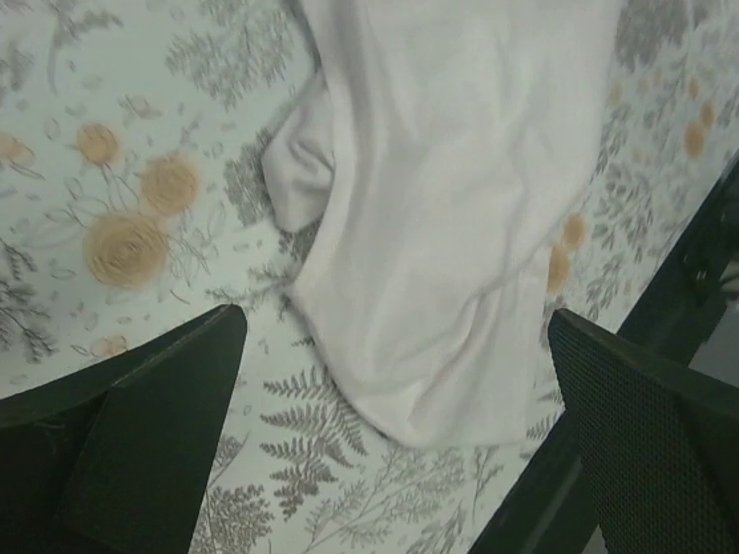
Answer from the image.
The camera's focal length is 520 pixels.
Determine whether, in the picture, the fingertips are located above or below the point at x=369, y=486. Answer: The fingertips appear above the point at x=369, y=486 in the picture.
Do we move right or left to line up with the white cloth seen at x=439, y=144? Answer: Pretty sure it's right.
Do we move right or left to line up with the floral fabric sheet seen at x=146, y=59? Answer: Pretty sure it's left.
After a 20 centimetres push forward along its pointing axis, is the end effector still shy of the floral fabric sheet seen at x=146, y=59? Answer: no
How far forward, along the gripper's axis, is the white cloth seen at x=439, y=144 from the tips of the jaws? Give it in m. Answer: 0.22 metres forward.
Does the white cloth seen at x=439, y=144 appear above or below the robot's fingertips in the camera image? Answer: In the camera image, the white cloth seen at x=439, y=144 is above the robot's fingertips.
